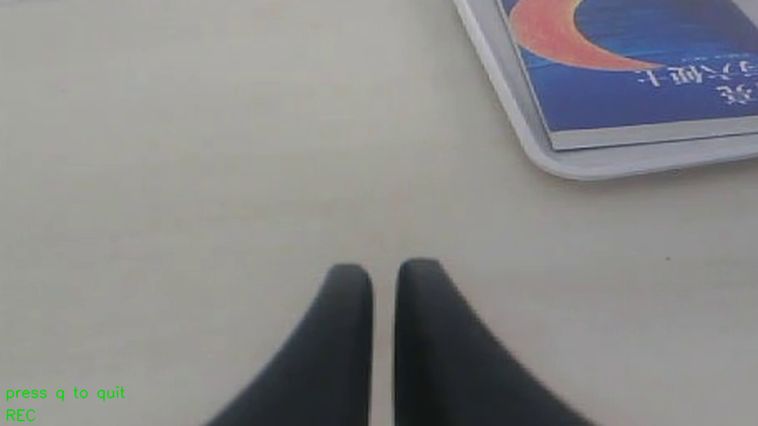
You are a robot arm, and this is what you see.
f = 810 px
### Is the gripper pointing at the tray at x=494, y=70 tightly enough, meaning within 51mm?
nope

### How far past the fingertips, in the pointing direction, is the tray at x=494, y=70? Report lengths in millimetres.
383mm

